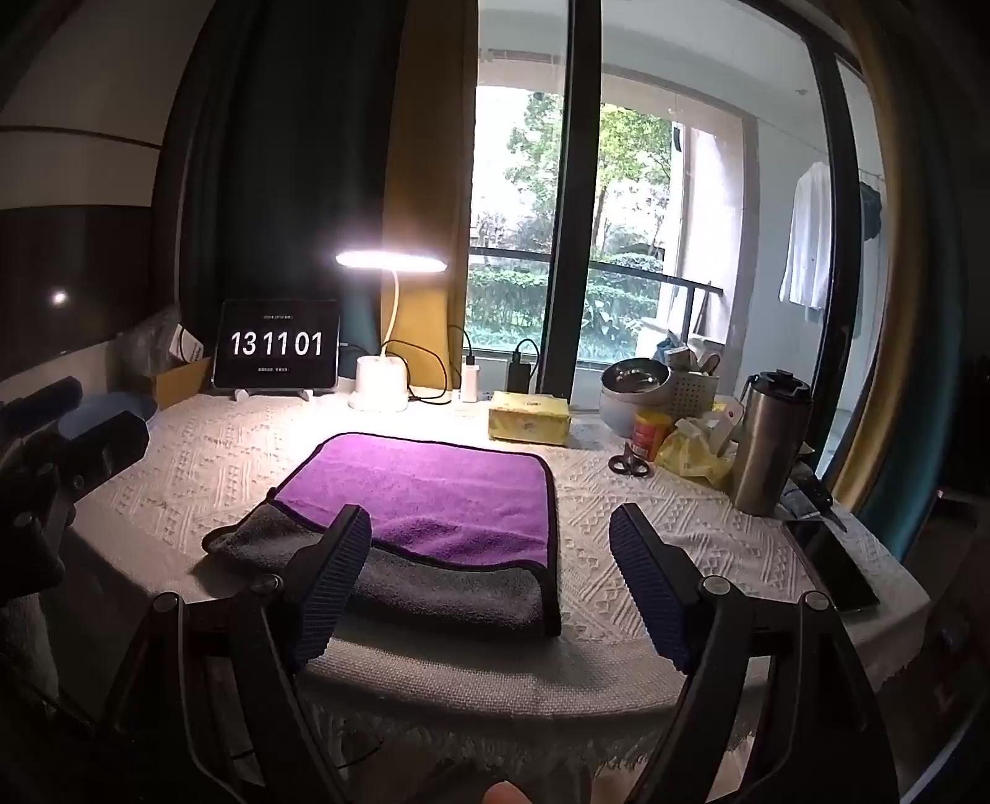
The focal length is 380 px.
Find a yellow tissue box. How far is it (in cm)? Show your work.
Location: (517, 417)
Edges: (488, 414), (570, 422)
Apparent size = √((570 - 488)² + (422 - 414)²) = 82 px
True size ≈ 12.1 cm
Distance from the camera = focal length × true size / apparent size = 380 × 12.1 / 82 = 56.1 cm
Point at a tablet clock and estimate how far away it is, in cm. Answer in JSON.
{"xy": [273, 344], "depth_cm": 63.1}
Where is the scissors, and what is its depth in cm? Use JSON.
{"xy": [630, 464], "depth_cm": 51.0}
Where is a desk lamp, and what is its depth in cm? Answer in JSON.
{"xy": [383, 381], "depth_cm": 65.9}
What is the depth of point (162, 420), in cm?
45.2
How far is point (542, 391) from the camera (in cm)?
83.9
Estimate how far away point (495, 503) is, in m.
0.399
